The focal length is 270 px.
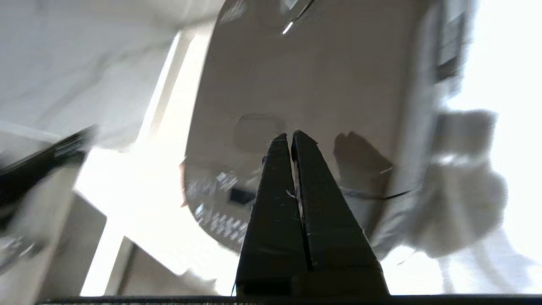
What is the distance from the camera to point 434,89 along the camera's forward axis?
21.9 cm

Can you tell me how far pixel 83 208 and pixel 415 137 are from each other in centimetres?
126.4

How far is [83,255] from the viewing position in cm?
113.5

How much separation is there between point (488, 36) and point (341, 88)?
244 millimetres

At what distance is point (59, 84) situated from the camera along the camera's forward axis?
0.612 metres

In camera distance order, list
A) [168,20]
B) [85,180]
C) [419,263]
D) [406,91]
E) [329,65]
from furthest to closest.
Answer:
[85,180]
[168,20]
[419,263]
[329,65]
[406,91]

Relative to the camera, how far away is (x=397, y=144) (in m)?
0.192

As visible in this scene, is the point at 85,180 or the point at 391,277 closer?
the point at 391,277

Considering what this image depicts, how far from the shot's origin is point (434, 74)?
21.7 cm

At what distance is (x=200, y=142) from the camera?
31.4 cm

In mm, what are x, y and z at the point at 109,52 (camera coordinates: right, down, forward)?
(-402, -256, 681)

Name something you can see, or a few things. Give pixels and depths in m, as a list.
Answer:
- lid (322, 84): 0.228 m

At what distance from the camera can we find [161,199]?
694 millimetres

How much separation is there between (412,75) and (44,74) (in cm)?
72.2

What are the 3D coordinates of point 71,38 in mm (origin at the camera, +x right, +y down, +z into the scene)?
(-453, -265, 620)

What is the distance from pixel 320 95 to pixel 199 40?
67.9cm

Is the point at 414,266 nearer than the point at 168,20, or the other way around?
the point at 414,266

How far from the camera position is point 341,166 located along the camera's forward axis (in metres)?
0.203
